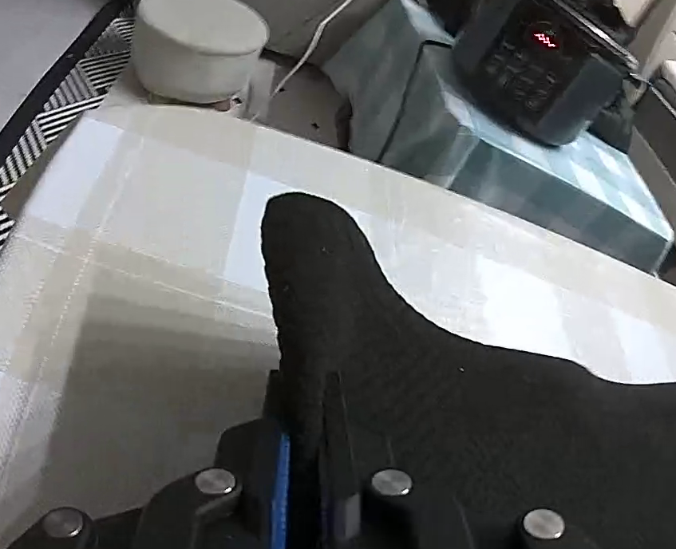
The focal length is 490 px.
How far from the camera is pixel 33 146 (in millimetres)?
854

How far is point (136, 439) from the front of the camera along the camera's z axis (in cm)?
16.7

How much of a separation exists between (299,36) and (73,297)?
4.175ft

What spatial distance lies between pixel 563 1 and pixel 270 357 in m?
0.772

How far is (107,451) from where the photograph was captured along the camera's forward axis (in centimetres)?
15.9

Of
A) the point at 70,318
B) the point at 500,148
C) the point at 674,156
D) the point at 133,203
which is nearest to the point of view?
the point at 70,318

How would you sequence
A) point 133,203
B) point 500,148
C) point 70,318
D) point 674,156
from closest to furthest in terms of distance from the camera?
point 70,318 → point 133,203 → point 500,148 → point 674,156

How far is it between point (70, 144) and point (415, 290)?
21.3 cm

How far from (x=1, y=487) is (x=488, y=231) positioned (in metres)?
0.349

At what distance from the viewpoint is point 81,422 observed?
0.160 metres

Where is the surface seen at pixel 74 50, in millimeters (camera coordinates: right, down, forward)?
(-699, -600, 1081)

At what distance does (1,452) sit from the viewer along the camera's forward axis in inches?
5.40

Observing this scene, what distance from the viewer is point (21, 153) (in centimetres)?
82.8

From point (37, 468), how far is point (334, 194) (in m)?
0.230

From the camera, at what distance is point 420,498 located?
0.076 meters

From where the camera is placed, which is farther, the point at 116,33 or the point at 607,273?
the point at 116,33

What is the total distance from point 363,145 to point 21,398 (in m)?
0.946

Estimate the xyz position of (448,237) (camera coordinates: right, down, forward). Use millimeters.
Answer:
(77, -25, 335)

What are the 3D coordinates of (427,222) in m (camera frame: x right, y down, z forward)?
(0.062, -0.036, 0.334)

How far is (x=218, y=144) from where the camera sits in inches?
11.29

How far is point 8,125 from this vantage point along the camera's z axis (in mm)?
853

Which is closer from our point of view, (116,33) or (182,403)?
(182,403)

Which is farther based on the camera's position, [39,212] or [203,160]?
[203,160]
